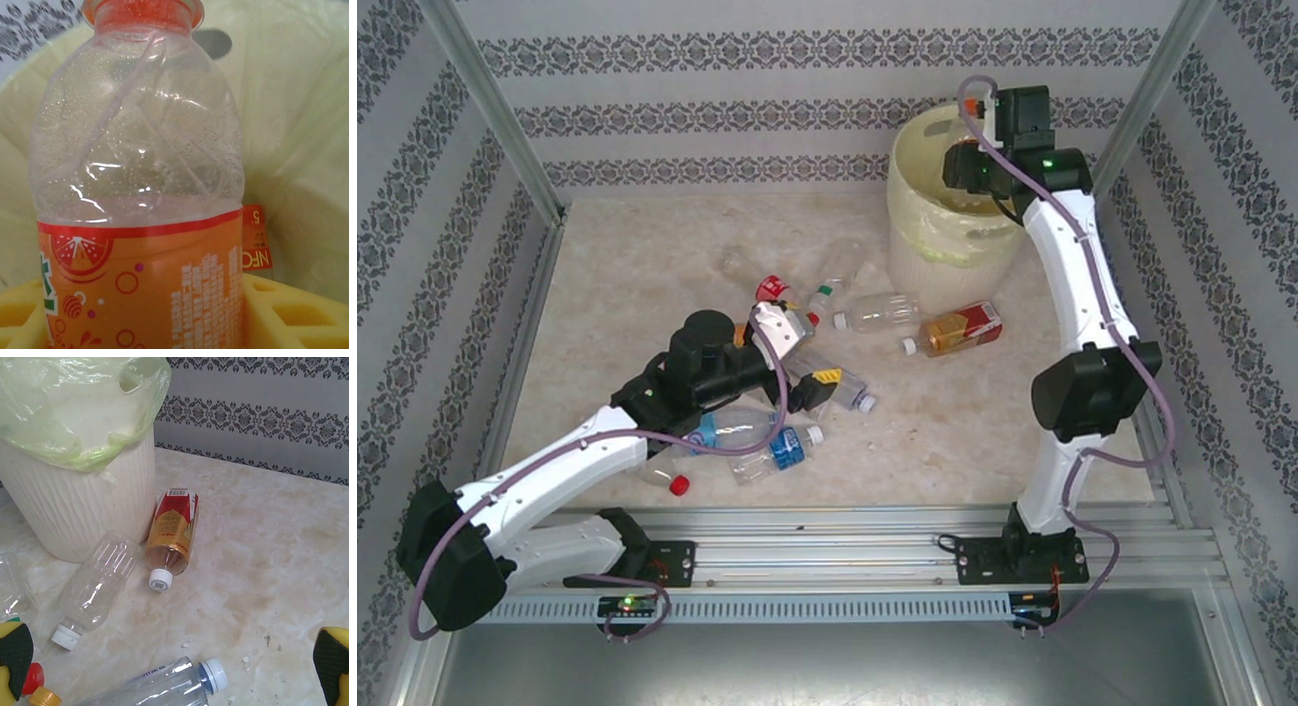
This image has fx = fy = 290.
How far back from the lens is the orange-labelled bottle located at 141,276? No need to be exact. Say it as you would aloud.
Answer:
fifty-two millimetres
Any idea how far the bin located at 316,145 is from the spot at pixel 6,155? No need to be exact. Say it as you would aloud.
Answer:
two hundred twenty-seven millimetres
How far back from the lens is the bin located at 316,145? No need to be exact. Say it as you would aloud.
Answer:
two hundred thirty-seven millimetres
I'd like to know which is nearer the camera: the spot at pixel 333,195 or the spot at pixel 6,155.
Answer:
the spot at pixel 6,155
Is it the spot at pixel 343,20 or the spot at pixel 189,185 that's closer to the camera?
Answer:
the spot at pixel 189,185
